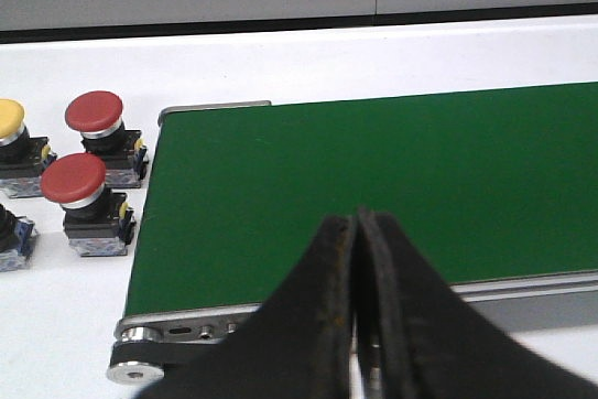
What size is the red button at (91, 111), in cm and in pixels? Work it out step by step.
Actual size ≈ 3.6 cm
Endpoints: (66, 111), (121, 111)
Size in the image = 121 - 66 = 55 px
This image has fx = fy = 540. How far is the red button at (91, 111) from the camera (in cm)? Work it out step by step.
Depth = focal length × actual size / size in the image = 540 × 3.6 / 55 = 35.3 cm
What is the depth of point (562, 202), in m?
0.330
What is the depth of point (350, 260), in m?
0.095
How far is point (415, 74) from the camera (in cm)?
51.5
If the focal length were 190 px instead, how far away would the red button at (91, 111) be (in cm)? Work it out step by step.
Depth = focal length × actual size / size in the image = 190 × 3.6 / 55 = 12.4 cm
